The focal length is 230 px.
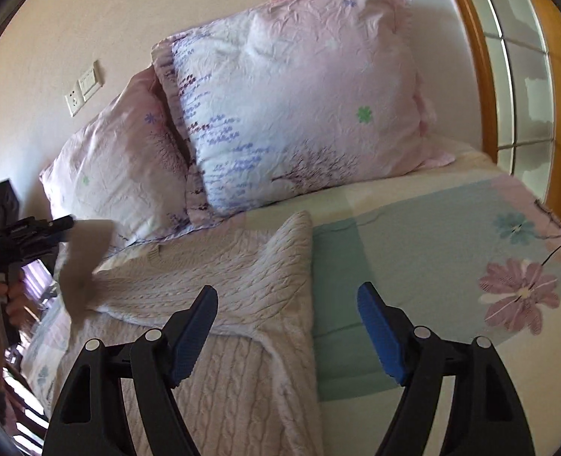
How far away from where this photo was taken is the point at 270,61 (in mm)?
267

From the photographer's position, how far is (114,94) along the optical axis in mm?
399

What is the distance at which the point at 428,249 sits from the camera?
0.210 meters

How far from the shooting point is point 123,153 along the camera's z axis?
13.68 inches

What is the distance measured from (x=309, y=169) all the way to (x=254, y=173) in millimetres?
90

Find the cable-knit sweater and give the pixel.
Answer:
(228,283)

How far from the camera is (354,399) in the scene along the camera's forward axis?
0.414 ft

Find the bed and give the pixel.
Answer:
[419, 253]

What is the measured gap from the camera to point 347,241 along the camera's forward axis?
27.3 centimetres

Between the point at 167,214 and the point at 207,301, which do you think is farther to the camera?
the point at 167,214

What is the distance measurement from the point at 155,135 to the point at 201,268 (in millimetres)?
269

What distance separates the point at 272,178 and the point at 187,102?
0.685 feet

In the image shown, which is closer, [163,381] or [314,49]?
[163,381]

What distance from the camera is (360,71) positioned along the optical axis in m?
0.247

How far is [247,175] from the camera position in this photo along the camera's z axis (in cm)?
37.1

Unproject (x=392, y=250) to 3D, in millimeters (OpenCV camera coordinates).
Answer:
(122, 25, 231)

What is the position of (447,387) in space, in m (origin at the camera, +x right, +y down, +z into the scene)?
(0.115, 0.111, 0.100)

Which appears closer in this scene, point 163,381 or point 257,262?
point 163,381

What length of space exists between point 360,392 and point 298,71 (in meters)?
0.360
